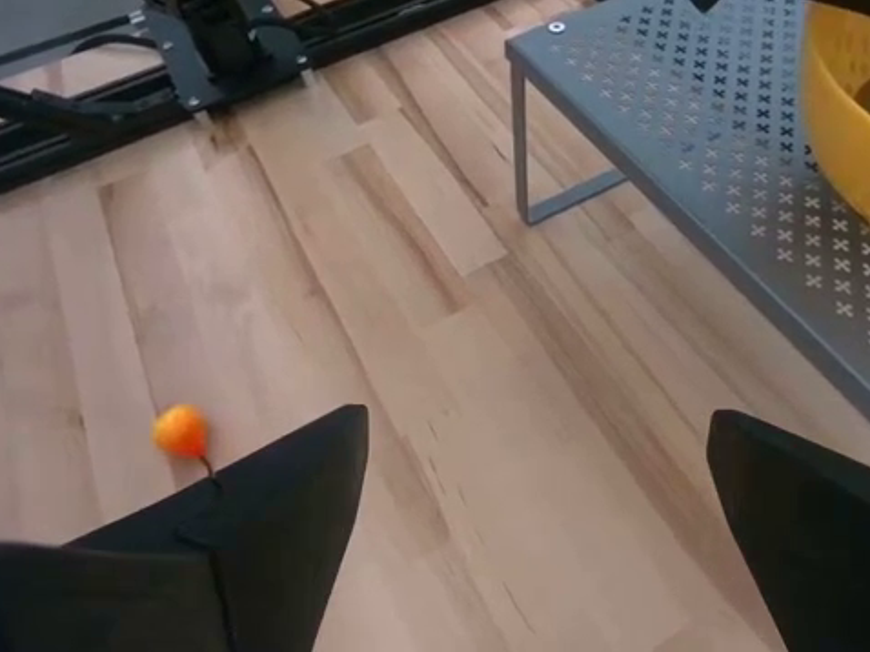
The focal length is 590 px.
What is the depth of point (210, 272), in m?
0.464
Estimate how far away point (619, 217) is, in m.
0.464
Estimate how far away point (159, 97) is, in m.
0.552
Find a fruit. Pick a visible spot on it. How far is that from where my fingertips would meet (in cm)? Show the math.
Where the fingertips would meet: pixel (551, 429), depth: about 10.9 cm
Fruit: pixel (181, 425), depth: about 36.5 cm
Forward = object depth - fingertip depth = 36.5 - 10.9 = 25.6 cm
Right of the fingertips: about -20.6 cm
Down from the fingertips: about 4.2 cm
Straight-line distance = sqrt(forward^2 + right^2 + down^2) = sqrt(25.6^2 + (-20.6)^2 + 4.2^2) = 33.1 cm
